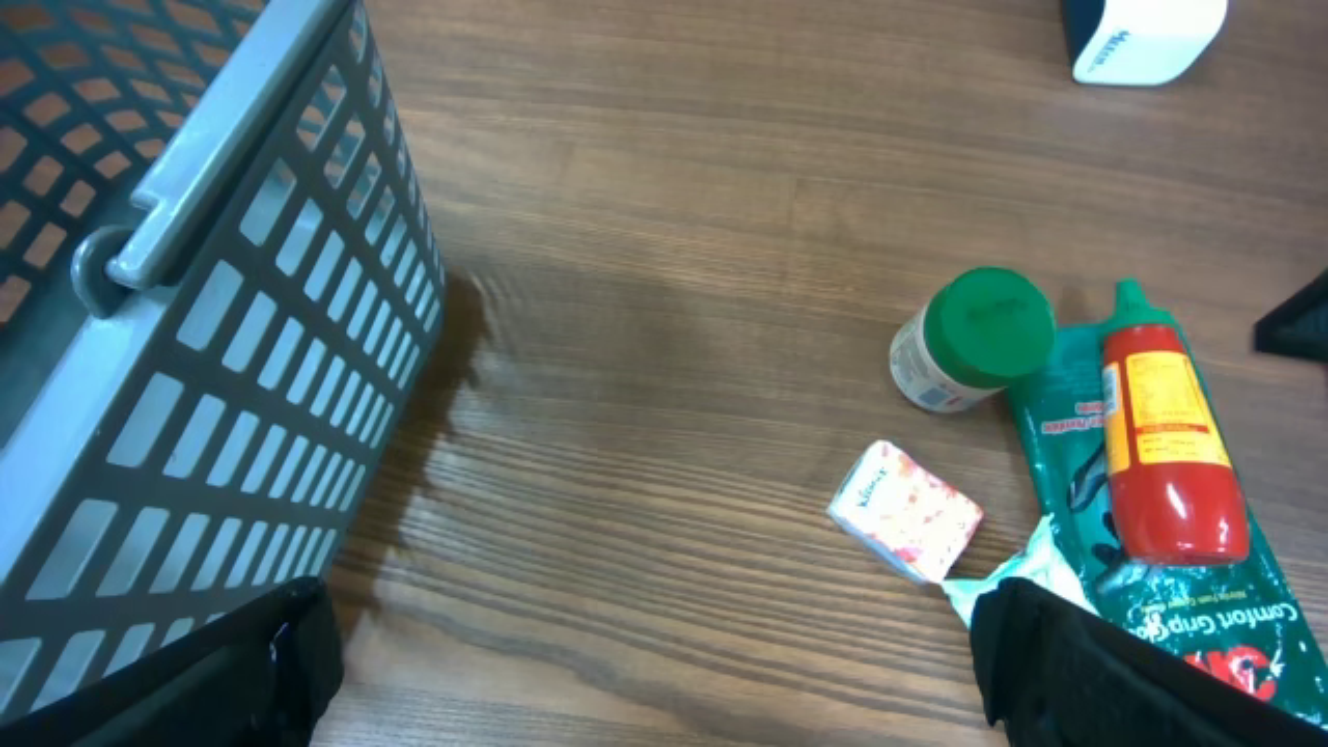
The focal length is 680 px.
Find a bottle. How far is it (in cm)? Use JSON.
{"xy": [1177, 501], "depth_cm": 36.7}
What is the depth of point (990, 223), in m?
0.487
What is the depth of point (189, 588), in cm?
22.8
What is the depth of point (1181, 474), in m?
0.370
